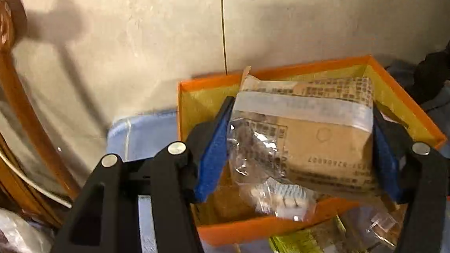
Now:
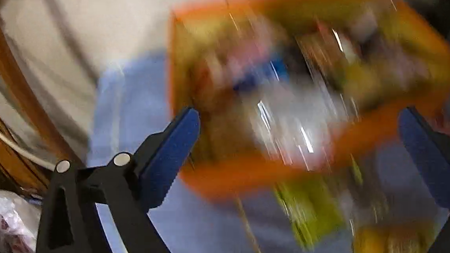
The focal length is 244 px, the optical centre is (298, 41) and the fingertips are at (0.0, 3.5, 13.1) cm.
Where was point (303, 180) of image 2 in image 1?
[294, 232]
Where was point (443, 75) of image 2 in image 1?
[422, 136]
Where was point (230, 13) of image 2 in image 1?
[232, 84]
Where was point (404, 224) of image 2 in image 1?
out of view
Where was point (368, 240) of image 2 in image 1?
out of view
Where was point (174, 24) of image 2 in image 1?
[180, 91]
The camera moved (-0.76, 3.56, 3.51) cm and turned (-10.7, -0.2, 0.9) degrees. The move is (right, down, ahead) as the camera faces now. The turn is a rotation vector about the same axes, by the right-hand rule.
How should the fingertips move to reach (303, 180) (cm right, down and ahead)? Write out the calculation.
Match in image 1: (294, 232)
Lens distortion: too large to triangulate
Depth by eye ≈ 24.4 cm
Right of the camera ≈ 0.5 cm
Down from the camera ≈ 15.7 cm
From the fingertips = (right, down, depth) - fingertips = (0.5, 15.7, 24.4) - (0.0, 3.5, 13.1) = (0.5, 12.2, 11.3) cm
Would closing now pinch that exact spot? no
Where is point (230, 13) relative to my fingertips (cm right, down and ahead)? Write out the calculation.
Match in image 1: (232, 84)
Lens distortion: too large to triangulate
Depth by eye ≈ 31.4 cm
Right of the camera ≈ -9.0 cm
Down from the camera ≈ -3.7 cm
From the fingertips = (right, down, depth) - fingertips = (-9.0, -3.7, 31.4) - (0.0, 3.5, 13.1) = (-9.0, -7.2, 18.3) cm
Would closing now pinch that exact spot? no
